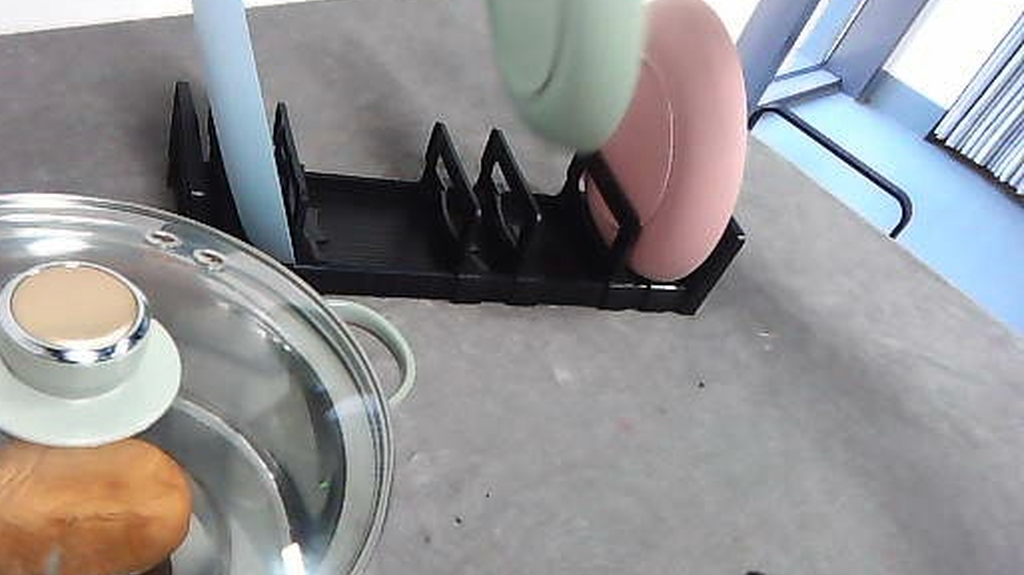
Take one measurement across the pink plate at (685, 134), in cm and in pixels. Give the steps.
Actual size ≈ 17.7 cm
Edge pixels: (635, 273), (720, 21)
Apparent size = √((720 - 635)² + (273 - 21)²) = 266 px
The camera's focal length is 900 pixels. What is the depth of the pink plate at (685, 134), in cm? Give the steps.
Distance from the camera = focal length · actual size / apparent size = 900 · 17.7 / 266 = 59.9 cm
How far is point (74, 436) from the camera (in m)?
0.29
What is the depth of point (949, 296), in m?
0.85
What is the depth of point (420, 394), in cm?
58.4
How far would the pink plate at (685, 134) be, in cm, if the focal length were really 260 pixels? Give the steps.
Distance from the camera = focal length · actual size / apparent size = 260 · 17.7 / 266 = 17.3 cm
